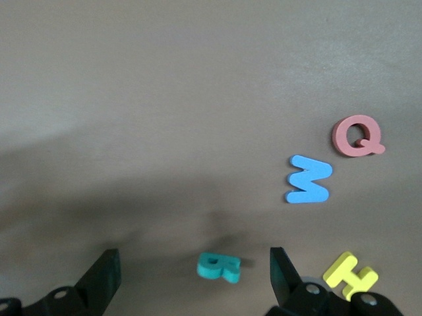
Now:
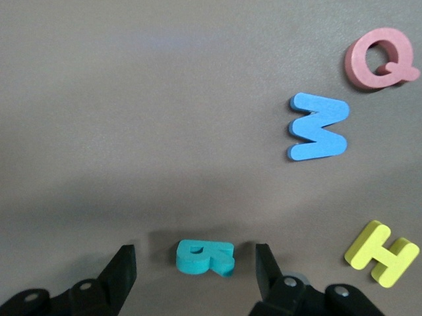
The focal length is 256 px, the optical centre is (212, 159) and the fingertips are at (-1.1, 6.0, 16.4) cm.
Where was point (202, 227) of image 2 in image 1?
[217, 244]
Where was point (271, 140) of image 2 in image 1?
[273, 186]
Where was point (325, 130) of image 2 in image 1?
[313, 183]
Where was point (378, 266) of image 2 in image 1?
[347, 286]
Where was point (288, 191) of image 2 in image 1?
[283, 224]
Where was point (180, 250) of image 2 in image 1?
[200, 260]
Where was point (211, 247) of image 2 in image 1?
[224, 259]
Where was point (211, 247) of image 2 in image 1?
[223, 259]
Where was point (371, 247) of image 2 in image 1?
[342, 271]
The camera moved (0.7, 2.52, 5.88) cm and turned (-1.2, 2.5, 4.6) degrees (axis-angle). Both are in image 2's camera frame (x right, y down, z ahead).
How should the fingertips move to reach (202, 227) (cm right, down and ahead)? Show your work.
Same point in image 1: (217, 244)
Lens distortion: small
Without the rotation = (217, 244) rotated by (1.2, -2.5, -4.6) degrees = (212, 238)
Parallax in y = 238 - 227 = 11 px
Pixels from centre = 238 - 159 = 79 px
Depth = (focal length · move down - pixels from centre · move ahead) / parallax = (256 · 2.52 - 79 · 5.88) / 11 = (645.12 - 464.52) / 11 = 180.6 / 11 = 16.4 cm
Right of the camera = (x - centre x) · depth / focal length = (202 - 212) · 16.4 / 256 = -0.6 cm
Down from the camera = (y - centre y) · depth / focal length = (227 - 159) · 16.4 / 256 = 4.4 cm
From the fingertips = (right, down, depth) - fingertips = (-0.6, 4.4, 16.4) - (-1.1, 6.0, 16.4) = (0.5, -1.6, 0.0) cm
Would closing now pinch that exact spot? maybe
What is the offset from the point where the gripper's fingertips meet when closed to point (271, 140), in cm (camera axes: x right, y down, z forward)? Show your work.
Same point in image 1: (273, 186)
Lens distortion: small
Without the rotation = (273, 186) rotated by (1.2, -2.5, -4.6) degrees = (263, 176)
Parallax in y = 176 - 140 = 36 px
Pixels from centre = 176 - 159 = 17 px
Depth = (focal length · move down - pixels from centre · move ahead) / parallax = (256 · 2.52 - 17 · 5.88) / 36 = (645.12 - 99.96) / 36 = 545.16 / 36 = 15.1 cm
Right of the camera = (x - centre x) · depth / focal length = (271 - 212) · 15.1 / 256 = 3.5 cm
Down from the camera = (y - centre y) · depth / focal length = (140 - 159) · 15.1 / 256 = -1.1 cm
From the fingertips = (right, down, depth) - fingertips = (3.5, -1.1, 15.1) - (-1.1, 6.0, 16.4) = (4.6, -7.1, -1.3) cm
Would closing now pinch that exact spot? no
